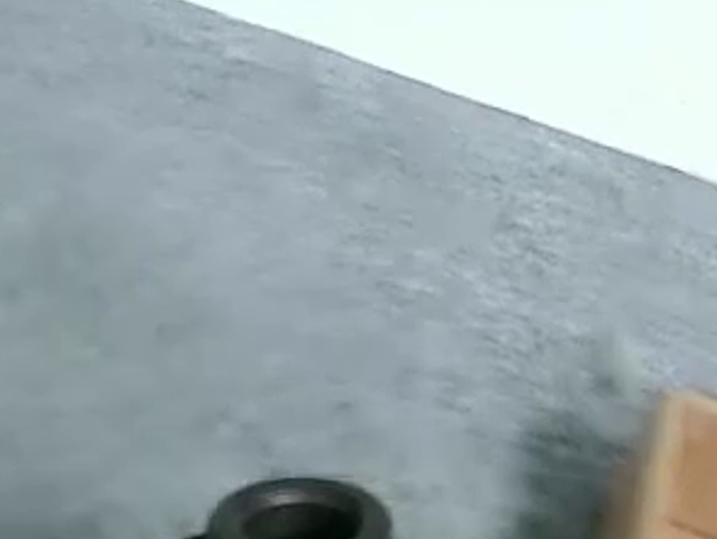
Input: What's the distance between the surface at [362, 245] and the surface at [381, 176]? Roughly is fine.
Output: approximately 42mm
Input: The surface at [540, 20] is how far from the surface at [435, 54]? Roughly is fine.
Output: approximately 43mm
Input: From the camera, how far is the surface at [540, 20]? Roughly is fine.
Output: approximately 435mm
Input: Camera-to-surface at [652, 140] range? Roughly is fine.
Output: approximately 449mm
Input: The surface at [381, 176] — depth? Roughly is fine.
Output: approximately 387mm
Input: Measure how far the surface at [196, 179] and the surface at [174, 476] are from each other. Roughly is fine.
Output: approximately 127mm
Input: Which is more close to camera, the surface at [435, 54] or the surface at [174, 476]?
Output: the surface at [174, 476]
